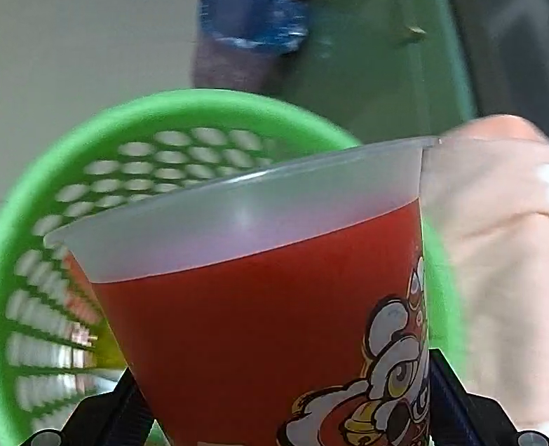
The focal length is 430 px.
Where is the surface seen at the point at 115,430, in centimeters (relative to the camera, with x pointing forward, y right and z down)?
(8.2, -3.5, 4.5)

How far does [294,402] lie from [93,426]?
0.146 ft

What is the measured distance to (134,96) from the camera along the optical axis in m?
1.05

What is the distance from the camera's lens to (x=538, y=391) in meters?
0.21

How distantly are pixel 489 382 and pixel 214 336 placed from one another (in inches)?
9.57

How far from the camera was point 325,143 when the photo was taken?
25.9cm

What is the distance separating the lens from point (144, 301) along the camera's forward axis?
7.6 cm

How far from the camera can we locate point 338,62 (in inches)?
28.10

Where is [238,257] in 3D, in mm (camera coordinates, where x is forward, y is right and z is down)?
(69, -6, 5)

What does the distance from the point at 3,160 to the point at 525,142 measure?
1.03 m

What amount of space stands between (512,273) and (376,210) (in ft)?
0.74

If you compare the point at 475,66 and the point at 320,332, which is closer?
the point at 320,332

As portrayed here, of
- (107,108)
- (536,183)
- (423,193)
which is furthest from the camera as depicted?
(107,108)

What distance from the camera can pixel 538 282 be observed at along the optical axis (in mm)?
236

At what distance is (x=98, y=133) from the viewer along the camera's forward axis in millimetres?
212

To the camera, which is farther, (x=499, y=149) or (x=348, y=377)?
(x=499, y=149)

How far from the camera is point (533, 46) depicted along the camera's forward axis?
35.6cm

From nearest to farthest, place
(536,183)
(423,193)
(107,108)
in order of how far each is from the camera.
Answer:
(536,183) < (423,193) < (107,108)

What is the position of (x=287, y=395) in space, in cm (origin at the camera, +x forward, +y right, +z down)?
(7.5, 0.2, 3.2)

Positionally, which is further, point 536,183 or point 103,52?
point 103,52

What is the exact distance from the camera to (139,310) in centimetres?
7.7

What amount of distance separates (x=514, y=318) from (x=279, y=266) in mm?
234

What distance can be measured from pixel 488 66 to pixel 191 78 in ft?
3.03
